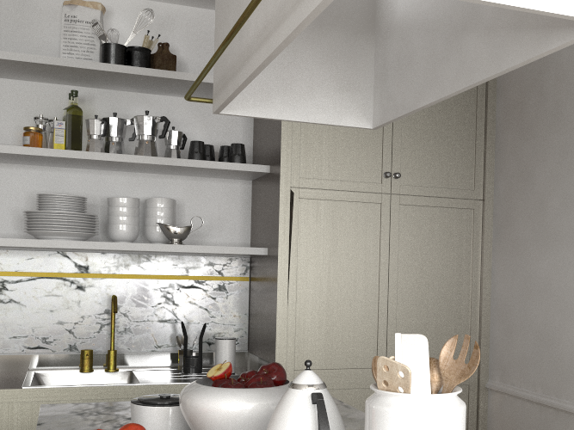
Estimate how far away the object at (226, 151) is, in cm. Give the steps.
Edges: (188, 150), (246, 154)
Actual size: about 26.2 cm
Size in pixels = sqrt((246 - 188)^2 + (154 - 150)^2) = 58 px
Focal length: about 760 px
Distance from the camera = focal length * actual size / size in pixels = 760 * 26.2 / 58 = 343.3 cm
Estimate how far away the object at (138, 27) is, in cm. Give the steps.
Edges: (153, 10), (124, 44)
Actual size: about 19.5 cm
Size in pixels = sqrt((153 - 124)^2 + (44 - 10)^2) = 45 px
Distance from the camera = focal length * actual size / size in pixels = 760 * 19.5 / 45 = 329.3 cm
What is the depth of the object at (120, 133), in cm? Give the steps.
Edges: (115, 113), (115, 153)
Actual size: about 17.7 cm
Size in pixels = 153 - 113 = 40 px
Distance from the camera = focal length * actual size / size in pixels = 760 * 17.7 / 40 = 336.3 cm
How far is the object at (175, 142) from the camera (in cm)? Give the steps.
Edges: (174, 126), (171, 157)
Actual size: about 14.3 cm
Size in pixels = sqrt((174 - 171)^2 + (157 - 126)^2) = 31 px
Distance from the camera = focal length * actual size / size in pixels = 760 * 14.3 / 31 = 350.6 cm
